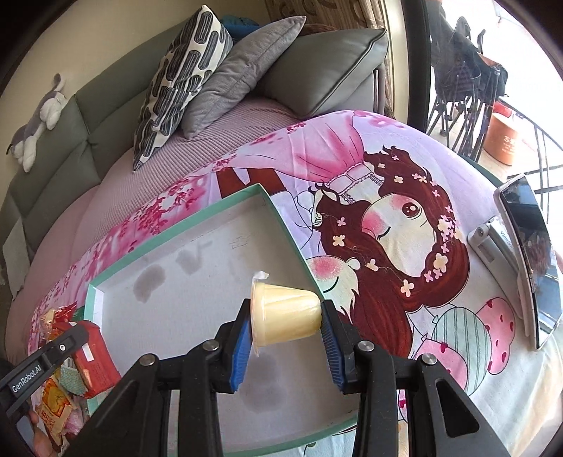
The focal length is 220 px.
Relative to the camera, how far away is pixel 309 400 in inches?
4.89

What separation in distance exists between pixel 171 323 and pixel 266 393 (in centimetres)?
11.5

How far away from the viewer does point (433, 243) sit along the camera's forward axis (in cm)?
16.3

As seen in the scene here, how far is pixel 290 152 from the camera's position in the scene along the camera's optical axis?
0.286 meters

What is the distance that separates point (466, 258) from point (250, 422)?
9.03 inches

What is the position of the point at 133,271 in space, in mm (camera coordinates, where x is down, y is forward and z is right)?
(30, 230, -197)

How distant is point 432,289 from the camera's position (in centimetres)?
14.4

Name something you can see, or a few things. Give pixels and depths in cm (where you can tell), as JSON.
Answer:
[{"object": "stand", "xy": [496, 249]}, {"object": "red packet", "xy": [93, 355]}, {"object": "cartoon-print cloth", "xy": [405, 246], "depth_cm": 16.9}, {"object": "pale yellow jelly cup", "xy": [287, 313], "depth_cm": 9.9}]

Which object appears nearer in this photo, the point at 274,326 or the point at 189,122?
the point at 274,326

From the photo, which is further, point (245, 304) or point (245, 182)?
point (245, 182)

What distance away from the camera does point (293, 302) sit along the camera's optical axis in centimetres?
10.3

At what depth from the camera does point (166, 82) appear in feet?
0.941

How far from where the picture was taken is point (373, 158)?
9.48 inches

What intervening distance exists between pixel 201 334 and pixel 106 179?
2.397ft

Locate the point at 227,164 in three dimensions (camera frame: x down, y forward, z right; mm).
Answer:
(-129, 306, -89)

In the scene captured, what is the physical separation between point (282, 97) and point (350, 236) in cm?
38.7

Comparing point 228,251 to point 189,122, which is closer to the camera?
point 228,251

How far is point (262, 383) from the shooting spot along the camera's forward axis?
13.8 centimetres
